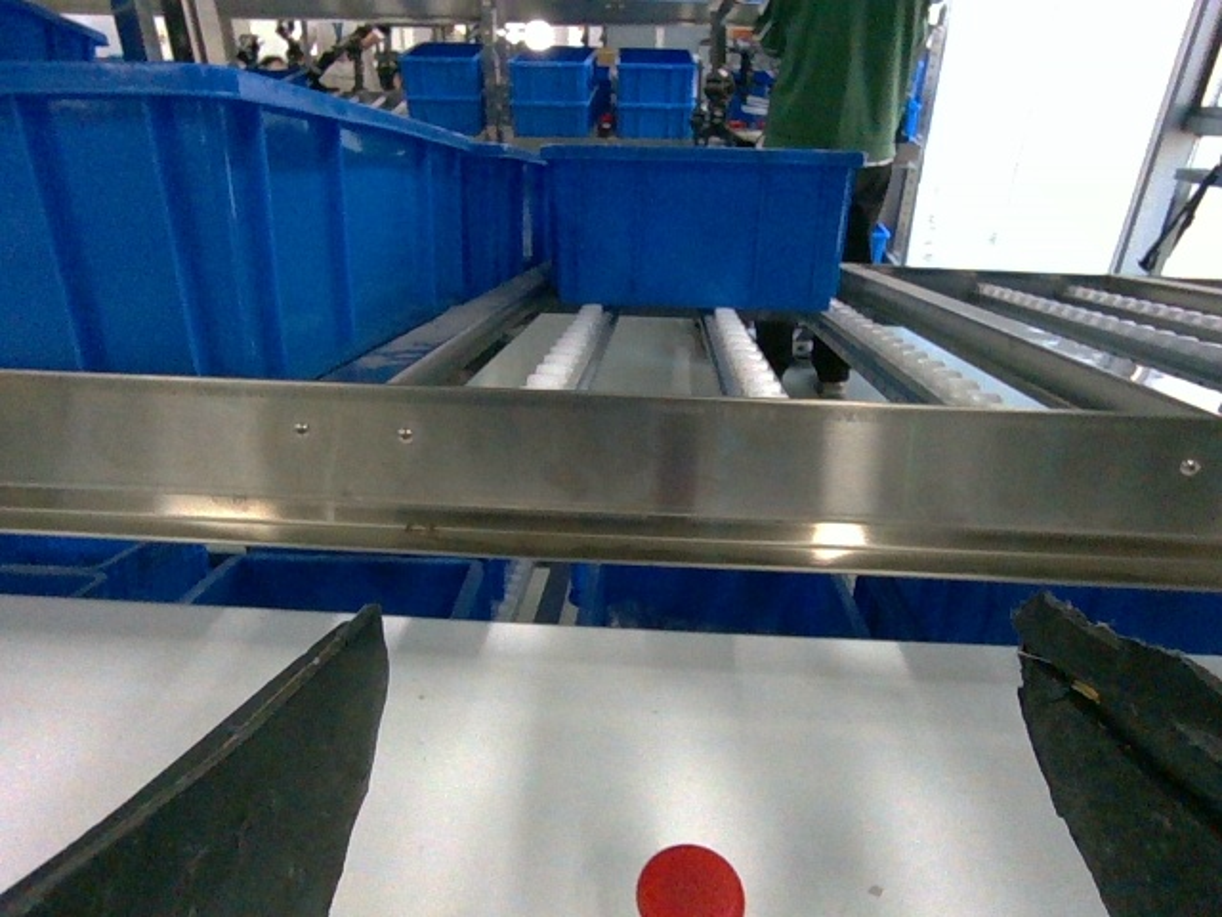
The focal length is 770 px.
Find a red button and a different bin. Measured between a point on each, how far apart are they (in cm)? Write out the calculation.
Red button: pixel (684, 879), depth ~ 27.8 cm
Different bin: pixel (642, 239), depth ~ 87.3 cm
Gap across the image ~ 41.4 cm
Depth gap = 87.3 - 27.8 = 59.5 cm
Distance = sqrt(gap across the image**2 + depth gap**2) = sqrt(41.4**2 + 59.5**2) = 72.5 cm
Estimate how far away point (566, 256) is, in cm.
88.2
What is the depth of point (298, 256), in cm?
45.7
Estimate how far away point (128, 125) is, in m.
0.37
